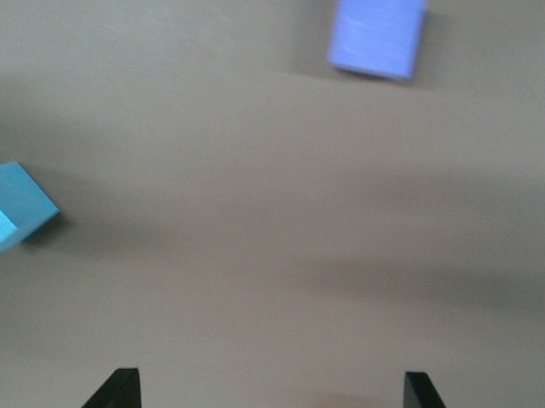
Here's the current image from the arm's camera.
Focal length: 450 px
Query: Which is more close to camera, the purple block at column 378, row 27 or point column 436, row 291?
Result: the purple block at column 378, row 27
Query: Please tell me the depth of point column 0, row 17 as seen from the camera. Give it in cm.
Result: 41.9 cm
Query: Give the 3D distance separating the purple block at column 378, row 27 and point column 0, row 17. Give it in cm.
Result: 33.4 cm
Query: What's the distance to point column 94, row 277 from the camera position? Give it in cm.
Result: 47.1 cm
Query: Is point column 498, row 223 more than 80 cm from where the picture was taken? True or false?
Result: false
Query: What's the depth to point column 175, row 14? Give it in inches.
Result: 15.6 in
